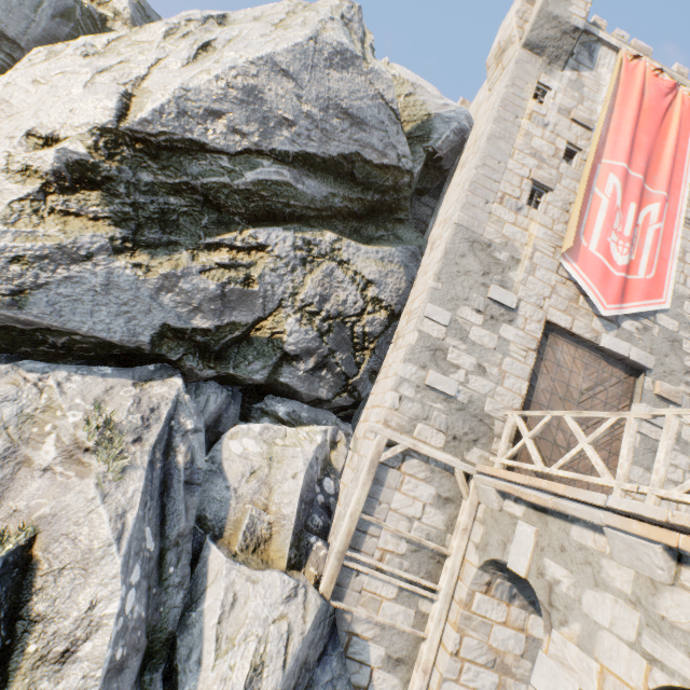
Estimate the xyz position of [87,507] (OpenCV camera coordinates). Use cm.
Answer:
(-355, 224, 476)

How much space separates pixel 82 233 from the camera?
630 cm

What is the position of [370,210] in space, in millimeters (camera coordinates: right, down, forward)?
(785, -4161, 10695)

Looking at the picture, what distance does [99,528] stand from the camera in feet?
15.2

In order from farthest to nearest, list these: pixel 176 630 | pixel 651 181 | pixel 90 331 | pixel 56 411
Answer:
pixel 651 181 → pixel 90 331 → pixel 56 411 → pixel 176 630

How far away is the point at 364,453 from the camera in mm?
7324

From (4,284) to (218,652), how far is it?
6627 mm

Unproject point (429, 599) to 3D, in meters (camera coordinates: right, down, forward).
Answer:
(1.66, 4.99, 6.76)

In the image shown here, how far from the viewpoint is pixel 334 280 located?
8.92 m

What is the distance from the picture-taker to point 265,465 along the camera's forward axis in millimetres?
7367

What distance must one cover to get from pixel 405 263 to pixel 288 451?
6108 millimetres

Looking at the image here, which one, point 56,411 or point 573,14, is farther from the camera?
point 573,14

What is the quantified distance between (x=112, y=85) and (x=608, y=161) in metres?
12.4

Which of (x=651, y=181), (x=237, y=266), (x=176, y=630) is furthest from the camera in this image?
(x=651, y=181)

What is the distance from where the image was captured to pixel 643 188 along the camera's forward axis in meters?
9.80

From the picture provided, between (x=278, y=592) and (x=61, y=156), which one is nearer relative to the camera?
(x=278, y=592)

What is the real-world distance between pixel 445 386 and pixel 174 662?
6.49m

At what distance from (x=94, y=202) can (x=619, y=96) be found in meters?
14.3

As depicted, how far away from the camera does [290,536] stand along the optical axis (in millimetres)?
6441

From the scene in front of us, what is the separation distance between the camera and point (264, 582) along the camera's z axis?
5516 mm

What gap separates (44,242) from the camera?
5996 mm

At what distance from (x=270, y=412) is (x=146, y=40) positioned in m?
10.6

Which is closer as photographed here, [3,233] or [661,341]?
[3,233]
